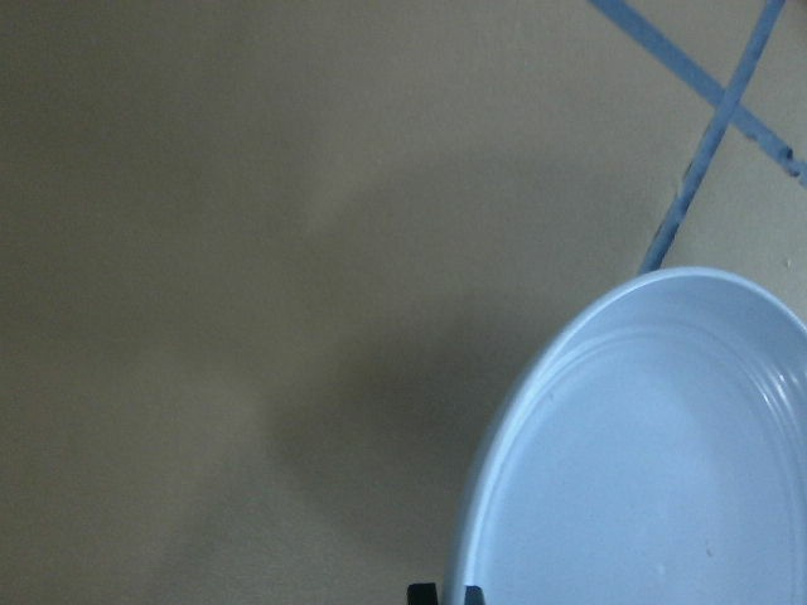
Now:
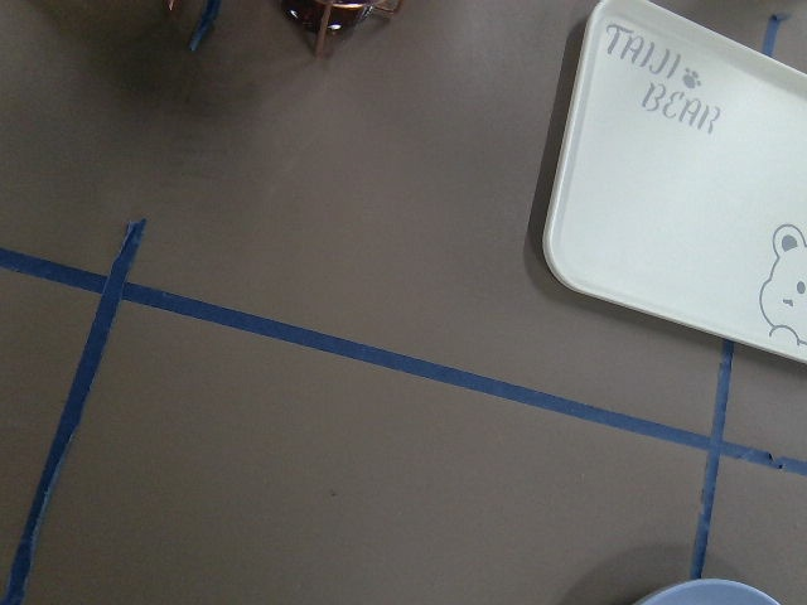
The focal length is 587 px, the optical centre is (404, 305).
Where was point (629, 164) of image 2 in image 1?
out of view
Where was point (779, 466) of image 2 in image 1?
[795, 174]
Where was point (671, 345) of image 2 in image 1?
out of view
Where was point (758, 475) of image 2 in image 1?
[766, 175]
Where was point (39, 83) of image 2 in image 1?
out of view
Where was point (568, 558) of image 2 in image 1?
[470, 186]
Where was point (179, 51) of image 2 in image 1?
out of view
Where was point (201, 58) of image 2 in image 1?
out of view
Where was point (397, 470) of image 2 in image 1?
out of view
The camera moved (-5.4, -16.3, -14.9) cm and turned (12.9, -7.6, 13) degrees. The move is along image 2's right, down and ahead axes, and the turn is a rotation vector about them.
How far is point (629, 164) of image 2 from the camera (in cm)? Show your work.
Same point in image 1: out of view, so can't triangulate
Depth by eye ≈ 41.1 cm
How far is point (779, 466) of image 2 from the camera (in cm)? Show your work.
Same point in image 1: (795, 174)
Lens distortion: small
Without the rotation = (795, 174) rotated by (-12.9, 7.6, -13) degrees = (869, 204)
Shift in y = 204 - 466 = -262 px
Pixels from centre = 204 - 305 = -101 px
Depth = (focal length × move down - pixels from centre × move ahead) / shift = (587 × (-16.3) - (-101) × (-14.9)) / (-262) = (-9568.1 - 1504.9) / (-262) = -11073 / (-262) = 42.3 cm
